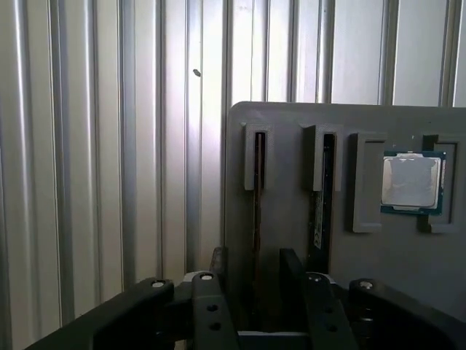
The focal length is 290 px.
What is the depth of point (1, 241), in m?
0.18
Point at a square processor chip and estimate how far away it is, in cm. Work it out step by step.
Location: (413, 175)
Edges: (411, 213), (414, 152)
Size in the image = √((414 - 411)² + (213 - 152)²) = 61 px
Actual size ≈ 3.6 cm
Distance from the camera = focal length · actual size / size in the image = 290 · 3.6 / 61 = 17.1 cm
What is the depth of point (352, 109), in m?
0.17
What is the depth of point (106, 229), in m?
0.18
